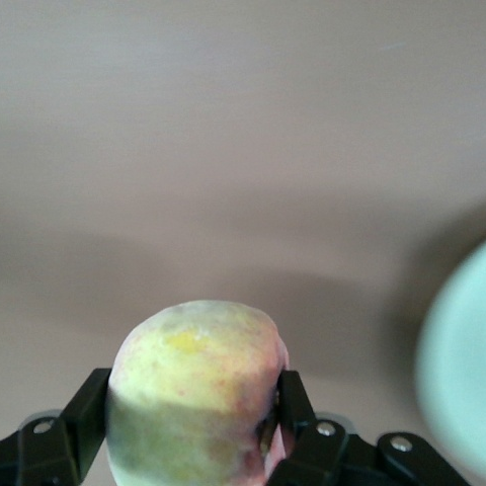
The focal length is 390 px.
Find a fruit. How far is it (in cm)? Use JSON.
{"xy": [195, 372], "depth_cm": 12.2}
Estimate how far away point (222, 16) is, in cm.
24.0
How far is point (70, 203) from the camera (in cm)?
28.3
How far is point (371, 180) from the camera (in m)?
0.254
